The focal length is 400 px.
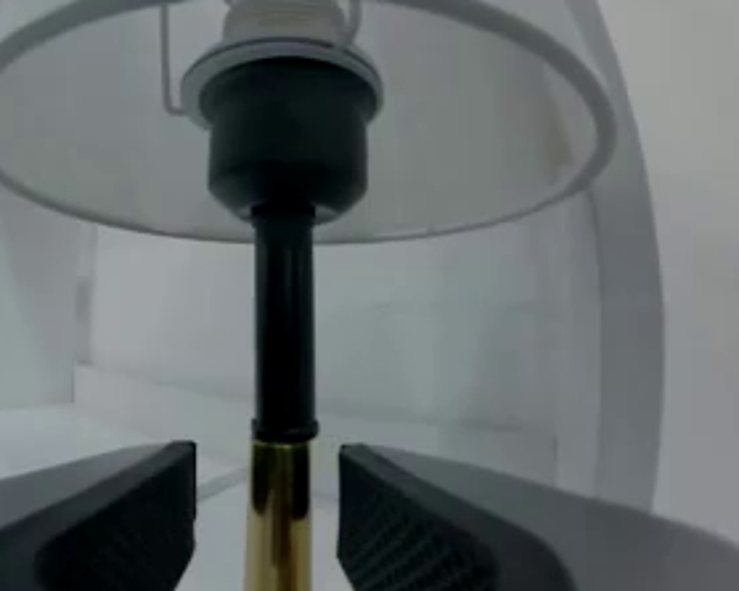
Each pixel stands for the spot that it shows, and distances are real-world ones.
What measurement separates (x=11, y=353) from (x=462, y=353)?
0.62 meters

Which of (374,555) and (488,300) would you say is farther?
(488,300)

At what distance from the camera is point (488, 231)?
356 mm

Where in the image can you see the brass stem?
(266, 499)

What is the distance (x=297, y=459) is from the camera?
92 millimetres

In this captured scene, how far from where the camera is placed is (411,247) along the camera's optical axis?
381mm

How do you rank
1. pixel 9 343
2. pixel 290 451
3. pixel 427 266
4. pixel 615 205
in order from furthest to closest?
pixel 9 343
pixel 427 266
pixel 615 205
pixel 290 451

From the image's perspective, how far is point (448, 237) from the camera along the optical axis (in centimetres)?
36.9

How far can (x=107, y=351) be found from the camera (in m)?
0.55

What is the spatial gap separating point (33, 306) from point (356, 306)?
512 mm

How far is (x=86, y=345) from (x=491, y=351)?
24.50 inches

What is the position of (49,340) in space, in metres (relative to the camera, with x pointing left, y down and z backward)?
(0.508, 0.087, -0.510)

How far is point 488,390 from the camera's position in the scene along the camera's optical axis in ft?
1.15

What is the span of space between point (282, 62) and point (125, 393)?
1.910 ft

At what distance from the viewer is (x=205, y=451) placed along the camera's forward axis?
449 millimetres

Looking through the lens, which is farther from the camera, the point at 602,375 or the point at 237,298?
the point at 237,298

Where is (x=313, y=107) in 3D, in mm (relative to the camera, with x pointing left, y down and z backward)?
(11, -43, -85)

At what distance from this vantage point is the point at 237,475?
0.40 m
